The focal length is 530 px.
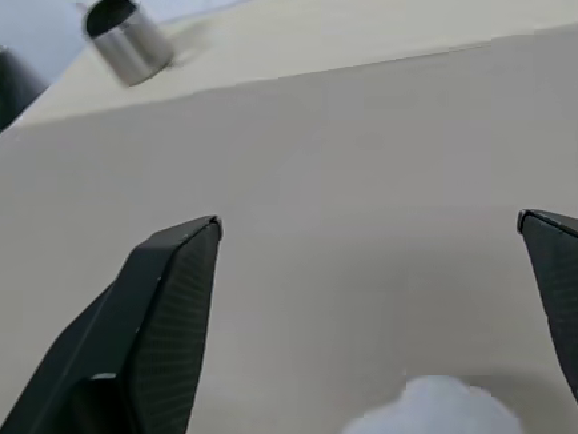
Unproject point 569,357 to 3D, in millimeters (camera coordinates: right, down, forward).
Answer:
(47, 24, 87)

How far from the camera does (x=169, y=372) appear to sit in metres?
0.075

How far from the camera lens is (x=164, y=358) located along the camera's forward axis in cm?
7.3

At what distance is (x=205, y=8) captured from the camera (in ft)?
2.252

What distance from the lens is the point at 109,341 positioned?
66 millimetres

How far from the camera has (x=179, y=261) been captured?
8.1cm

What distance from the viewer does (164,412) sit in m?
0.073

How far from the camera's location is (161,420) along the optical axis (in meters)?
0.072

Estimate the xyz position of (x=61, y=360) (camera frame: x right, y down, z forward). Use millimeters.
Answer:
(-27, 17, 65)

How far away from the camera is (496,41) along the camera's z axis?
1.126 ft

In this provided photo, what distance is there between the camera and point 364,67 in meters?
0.398

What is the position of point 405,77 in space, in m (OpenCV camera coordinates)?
(0.083, -0.098, 0.363)
